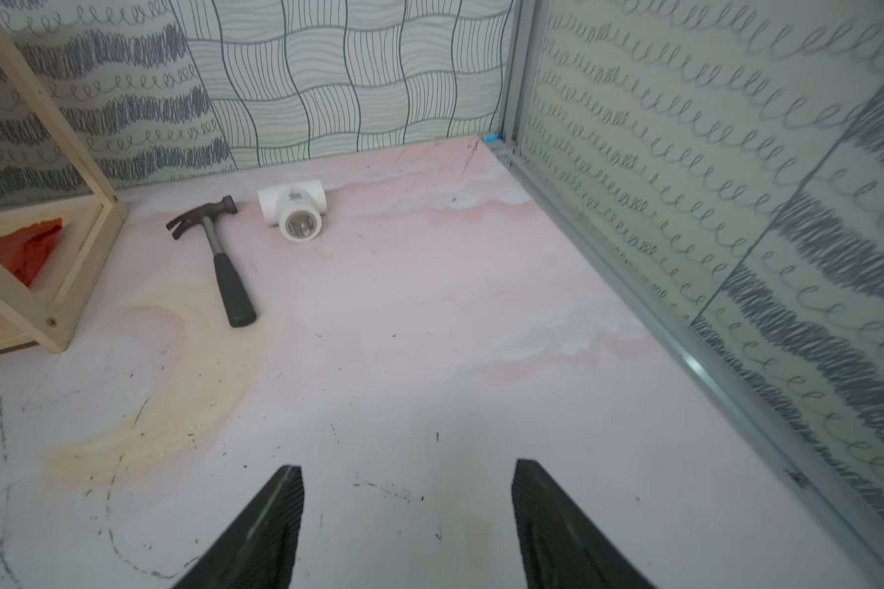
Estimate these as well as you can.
- where's the end red bag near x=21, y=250 from the tool tip, lateral vertical and depth
I need it in centimetres. Format: JSON Positive means left and down and forward.
- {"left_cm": 29, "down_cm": 0, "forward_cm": 17}
- Please report the distance between the lens and the hammer. I need it in centimetres. Format: JSON
- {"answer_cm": 25}
- how much left or right till im lined up with the hammer
I need it in centimetres. Format: JSON Use signs: + is left.
- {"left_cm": 13}
